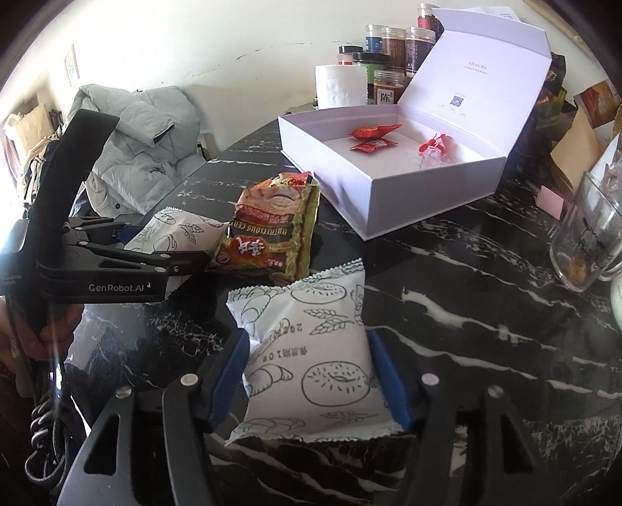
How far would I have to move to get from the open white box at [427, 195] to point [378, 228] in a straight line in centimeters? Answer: 6
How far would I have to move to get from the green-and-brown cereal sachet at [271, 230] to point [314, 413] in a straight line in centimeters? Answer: 13
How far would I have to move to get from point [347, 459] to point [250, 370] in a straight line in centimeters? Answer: 8
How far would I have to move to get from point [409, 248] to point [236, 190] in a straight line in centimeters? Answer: 21
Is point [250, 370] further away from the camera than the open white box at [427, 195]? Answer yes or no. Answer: no
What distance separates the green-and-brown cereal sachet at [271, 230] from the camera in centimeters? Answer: 17
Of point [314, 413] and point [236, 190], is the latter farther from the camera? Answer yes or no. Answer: yes
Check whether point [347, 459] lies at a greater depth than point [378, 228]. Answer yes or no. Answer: no
